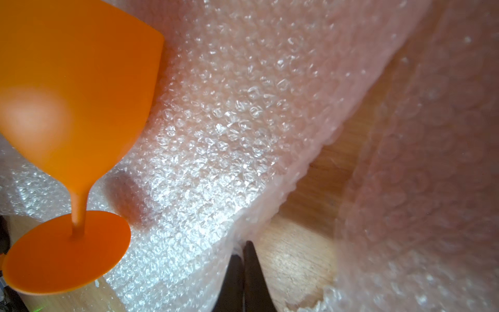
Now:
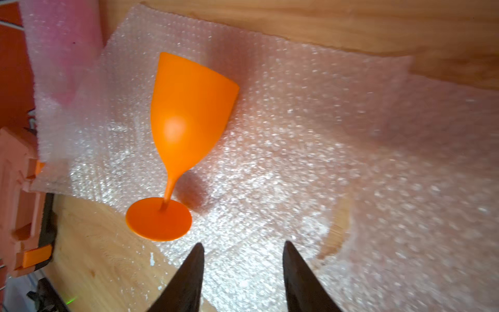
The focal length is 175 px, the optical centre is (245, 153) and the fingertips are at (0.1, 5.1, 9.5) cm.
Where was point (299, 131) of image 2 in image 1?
[267, 104]
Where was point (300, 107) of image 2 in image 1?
[267, 59]
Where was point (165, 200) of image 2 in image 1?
[76, 224]
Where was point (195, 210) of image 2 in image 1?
[135, 226]
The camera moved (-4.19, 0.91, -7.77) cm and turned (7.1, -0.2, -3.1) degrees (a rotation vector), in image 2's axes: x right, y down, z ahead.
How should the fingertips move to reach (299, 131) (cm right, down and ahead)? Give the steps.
Same point in image 1: (267, 104)
Lens distortion: small
Without the rotation = (267, 104) rotated by (-7.1, 0.2, 3.1) degrees = (269, 128)
Shift in x = 269 − 299 = -30 px
Pixels from centre = 269 − 245 = 24 px
Depth = (focal length × move right − pixels from centre × move ahead) / shift = (175 × (-4.19) − 24 × (-7.77)) / (-30) = (-733.25 − (-186.48)) / (-30) = -546.77 / (-30) = 18.2 cm
Right of the camera = (x − centre x) × depth / focal length = (299 − 245) × 18.2 / 175 = 5.6 cm
Down from the camera = (y − centre y) × depth / focal length = (131 − 153) × 18.2 / 175 = -2.3 cm
Offset = (right, down, depth) − fingertips = (5.6, -2.3, 18.2) − (0.1, 5.1, 9.5) = (5.5, -7.4, 8.7) cm
Between the fingers? no
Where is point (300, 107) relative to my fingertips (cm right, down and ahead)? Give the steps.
Same point in image 1: (267, 59)
Lens distortion: small
Without the rotation = (267, 59) rotated by (-7.1, 0.2, 3.1) degrees = (271, 87)
Shift in x = 271 − 300 = -29 px
Pixels from centre = 271 − 245 = 26 px
Depth = (focal length × move right − pixels from centre × move ahead) / shift = (175 × (-4.19) − 26 × (-7.77)) / (-29) = (-733.25 − (-202.02)) / (-29) = -531.23 / (-29) = 18.3 cm
Right of the camera ≈ 5.8 cm
Down from the camera ≈ -4.5 cm
Offset = (right, down, depth) − fingertips = (5.8, -4.5, 18.3) − (0.1, 5.1, 9.5) = (5.7, -9.6, 8.8) cm
Between the fingers? no
